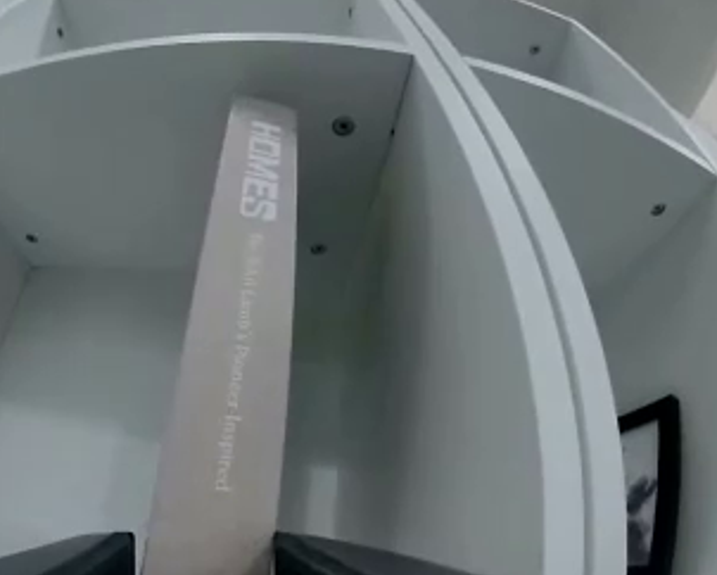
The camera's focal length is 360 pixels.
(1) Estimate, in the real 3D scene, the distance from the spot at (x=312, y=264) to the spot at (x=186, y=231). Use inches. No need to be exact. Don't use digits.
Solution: five inches
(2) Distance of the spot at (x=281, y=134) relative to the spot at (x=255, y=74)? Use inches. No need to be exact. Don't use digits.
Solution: four inches
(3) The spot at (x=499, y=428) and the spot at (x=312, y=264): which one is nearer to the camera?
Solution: the spot at (x=499, y=428)
